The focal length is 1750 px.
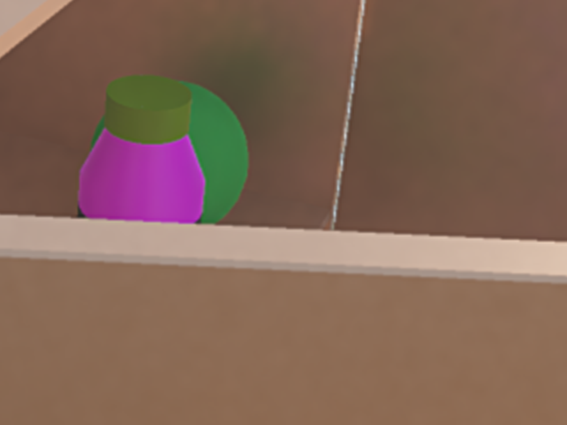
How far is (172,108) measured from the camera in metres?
0.60

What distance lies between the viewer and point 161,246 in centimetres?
30.4

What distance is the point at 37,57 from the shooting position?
79.4 cm

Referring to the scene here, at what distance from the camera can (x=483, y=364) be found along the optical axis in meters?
0.32

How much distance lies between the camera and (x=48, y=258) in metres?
0.30

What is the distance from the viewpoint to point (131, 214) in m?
0.61

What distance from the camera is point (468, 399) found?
12.58 inches
